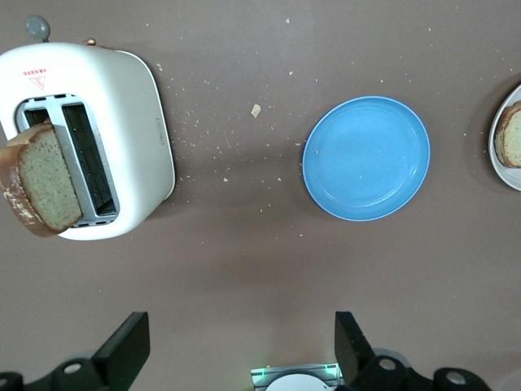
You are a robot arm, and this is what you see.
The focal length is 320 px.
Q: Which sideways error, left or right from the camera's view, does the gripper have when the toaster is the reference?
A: right
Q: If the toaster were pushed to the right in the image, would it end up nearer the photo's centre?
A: yes
